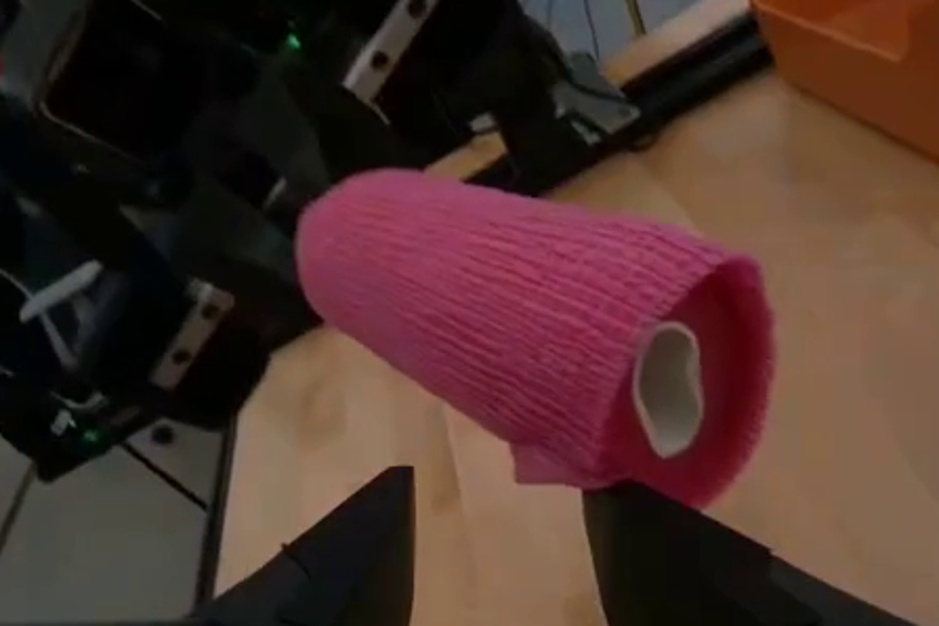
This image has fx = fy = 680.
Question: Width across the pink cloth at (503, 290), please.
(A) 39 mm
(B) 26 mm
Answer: A

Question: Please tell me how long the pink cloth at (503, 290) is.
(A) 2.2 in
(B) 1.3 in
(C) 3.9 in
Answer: C

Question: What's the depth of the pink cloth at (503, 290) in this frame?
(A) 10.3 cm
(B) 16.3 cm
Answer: A

